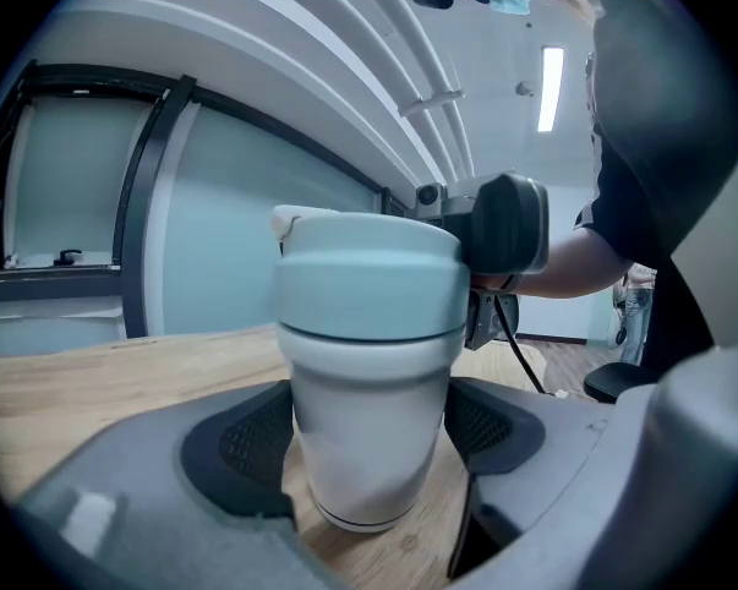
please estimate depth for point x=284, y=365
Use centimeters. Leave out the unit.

30.5

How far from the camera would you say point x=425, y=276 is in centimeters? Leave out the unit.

5.1

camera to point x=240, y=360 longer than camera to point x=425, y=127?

nope

